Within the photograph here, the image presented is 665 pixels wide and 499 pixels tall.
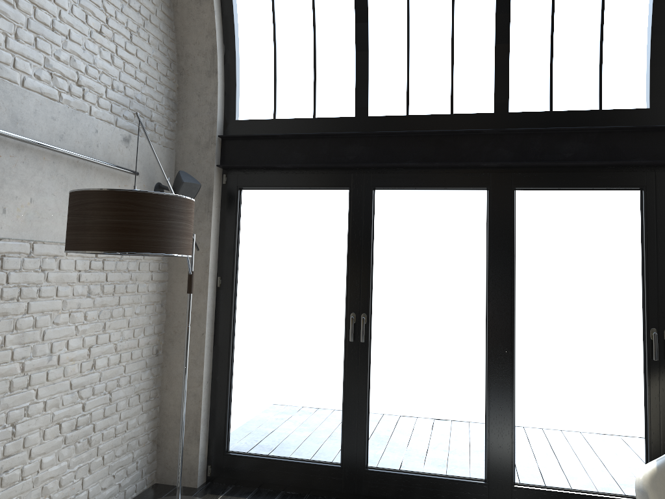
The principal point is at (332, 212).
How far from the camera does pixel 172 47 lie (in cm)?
446

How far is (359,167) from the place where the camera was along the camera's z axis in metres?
4.33

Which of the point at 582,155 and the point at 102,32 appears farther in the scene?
the point at 582,155

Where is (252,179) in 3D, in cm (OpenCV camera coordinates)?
(-63, -25, 450)

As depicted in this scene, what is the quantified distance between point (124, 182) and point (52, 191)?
686 mm

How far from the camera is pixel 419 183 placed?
13.8 feet

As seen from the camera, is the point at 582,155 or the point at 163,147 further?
the point at 163,147

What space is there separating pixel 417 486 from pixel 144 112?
325 cm

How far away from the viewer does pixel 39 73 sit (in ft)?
10.1

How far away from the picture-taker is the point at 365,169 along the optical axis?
4317mm

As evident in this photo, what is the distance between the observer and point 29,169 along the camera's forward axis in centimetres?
302

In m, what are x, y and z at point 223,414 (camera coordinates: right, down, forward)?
(-0.83, 1.53, 4.36)

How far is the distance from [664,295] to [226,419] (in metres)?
3.20

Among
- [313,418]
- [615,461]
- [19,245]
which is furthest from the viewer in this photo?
[313,418]

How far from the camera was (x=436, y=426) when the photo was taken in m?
6.13

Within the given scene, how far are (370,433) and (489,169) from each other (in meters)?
3.13

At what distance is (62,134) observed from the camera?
10.7 feet

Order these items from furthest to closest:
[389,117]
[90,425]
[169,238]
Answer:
1. [389,117]
2. [90,425]
3. [169,238]

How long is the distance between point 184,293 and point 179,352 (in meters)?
0.44

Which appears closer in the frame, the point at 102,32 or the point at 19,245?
the point at 19,245

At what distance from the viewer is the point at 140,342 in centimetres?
406

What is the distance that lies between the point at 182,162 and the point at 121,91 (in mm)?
830

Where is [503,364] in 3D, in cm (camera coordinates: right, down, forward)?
(117, 105, 394)
